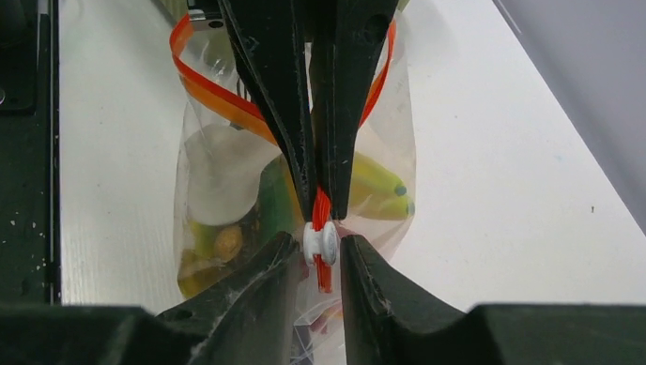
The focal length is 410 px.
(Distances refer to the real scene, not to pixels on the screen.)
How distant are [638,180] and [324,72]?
668 millimetres

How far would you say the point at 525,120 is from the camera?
23.90 inches

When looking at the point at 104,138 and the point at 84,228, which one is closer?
the point at 84,228

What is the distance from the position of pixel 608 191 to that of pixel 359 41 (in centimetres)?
61.5

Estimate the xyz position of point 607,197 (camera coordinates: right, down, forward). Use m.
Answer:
(0.411, 0.022, 0.575)

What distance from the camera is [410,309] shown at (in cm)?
8.0

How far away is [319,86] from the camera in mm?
135

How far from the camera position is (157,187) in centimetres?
38.0

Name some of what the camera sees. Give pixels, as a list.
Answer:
- yellow banana (376, 180)
- thin red-orange zipper strip (212, 91)

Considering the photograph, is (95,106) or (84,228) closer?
(84,228)

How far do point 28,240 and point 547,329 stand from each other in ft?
1.282

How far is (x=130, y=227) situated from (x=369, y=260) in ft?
0.989

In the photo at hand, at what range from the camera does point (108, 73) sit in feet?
1.401

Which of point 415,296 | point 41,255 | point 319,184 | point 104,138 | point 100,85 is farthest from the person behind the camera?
point 100,85

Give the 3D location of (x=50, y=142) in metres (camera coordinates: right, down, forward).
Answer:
(-0.250, -0.037, 0.370)

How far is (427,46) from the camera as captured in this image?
0.626 meters

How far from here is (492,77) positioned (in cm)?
63.9

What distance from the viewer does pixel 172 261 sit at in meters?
0.350
